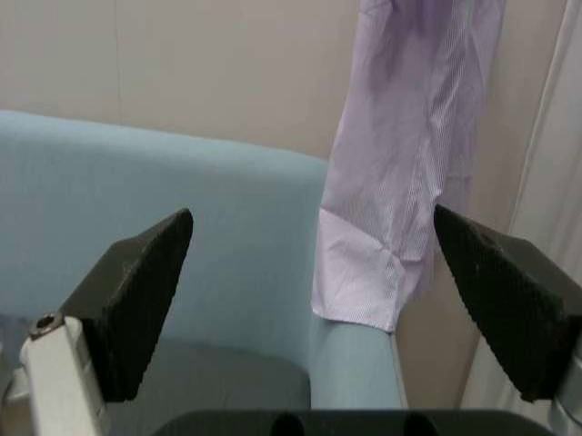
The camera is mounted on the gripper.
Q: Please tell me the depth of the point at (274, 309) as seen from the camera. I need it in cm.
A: Maybe 72.2 centimetres.
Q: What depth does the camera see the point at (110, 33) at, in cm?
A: The depth is 70.2 centimetres.
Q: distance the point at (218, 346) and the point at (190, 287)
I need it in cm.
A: Approximately 13.7 centimetres.
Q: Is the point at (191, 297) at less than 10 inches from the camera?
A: Nope
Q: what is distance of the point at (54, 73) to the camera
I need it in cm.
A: It's 71.9 centimetres away.
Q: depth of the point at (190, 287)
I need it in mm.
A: The depth is 731 millimetres.
